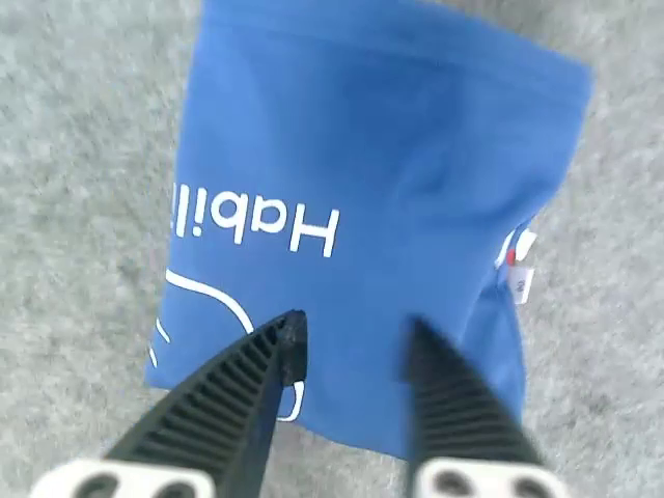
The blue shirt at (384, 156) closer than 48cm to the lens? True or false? true
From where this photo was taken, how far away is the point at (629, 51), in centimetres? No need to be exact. 24cm
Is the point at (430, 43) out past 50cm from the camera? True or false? false
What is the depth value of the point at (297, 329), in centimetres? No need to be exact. 13cm
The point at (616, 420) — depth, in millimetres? 273mm
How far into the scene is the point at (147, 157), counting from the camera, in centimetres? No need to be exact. 24cm
